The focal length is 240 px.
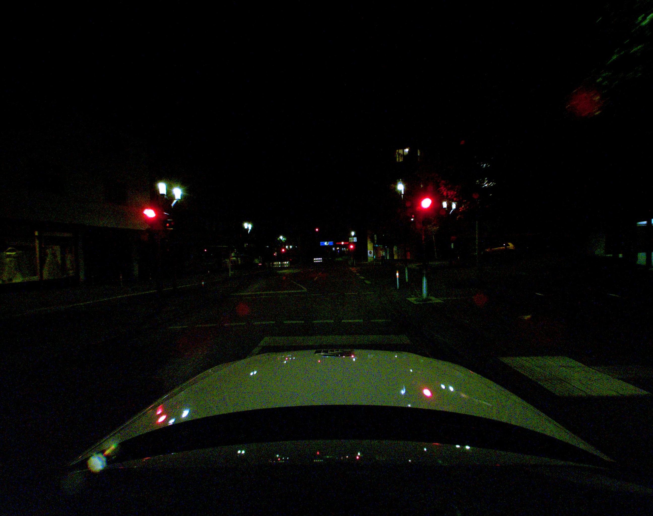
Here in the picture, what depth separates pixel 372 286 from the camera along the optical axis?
1195 centimetres

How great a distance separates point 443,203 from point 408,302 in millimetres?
3053

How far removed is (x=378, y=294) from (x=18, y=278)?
1715 cm

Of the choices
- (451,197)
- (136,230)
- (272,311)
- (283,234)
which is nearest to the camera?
(451,197)

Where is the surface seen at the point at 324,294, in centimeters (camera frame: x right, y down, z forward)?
(-25, 151, 977)

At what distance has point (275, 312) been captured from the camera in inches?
265

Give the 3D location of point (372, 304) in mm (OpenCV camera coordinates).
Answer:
(1297, 1485, 7695)

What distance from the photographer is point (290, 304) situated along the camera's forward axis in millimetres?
7970

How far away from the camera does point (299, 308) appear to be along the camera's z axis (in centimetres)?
740

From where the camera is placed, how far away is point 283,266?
140 feet

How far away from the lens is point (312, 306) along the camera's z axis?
7.52 metres

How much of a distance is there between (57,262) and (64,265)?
17.2 inches

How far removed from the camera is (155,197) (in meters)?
7.82

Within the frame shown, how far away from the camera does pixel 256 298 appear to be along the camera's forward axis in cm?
961

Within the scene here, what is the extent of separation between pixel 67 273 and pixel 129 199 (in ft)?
18.4

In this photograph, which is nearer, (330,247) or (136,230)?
(136,230)

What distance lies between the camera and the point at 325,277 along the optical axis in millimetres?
18380

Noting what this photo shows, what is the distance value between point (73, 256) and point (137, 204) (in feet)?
16.4

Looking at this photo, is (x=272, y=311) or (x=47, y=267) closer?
(x=272, y=311)

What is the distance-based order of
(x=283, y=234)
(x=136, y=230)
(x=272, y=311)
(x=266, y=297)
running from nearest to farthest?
(x=272, y=311) < (x=266, y=297) < (x=136, y=230) < (x=283, y=234)

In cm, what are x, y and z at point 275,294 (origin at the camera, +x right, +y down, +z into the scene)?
(-236, 159, 1036)

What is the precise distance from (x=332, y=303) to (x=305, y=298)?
5.07 feet
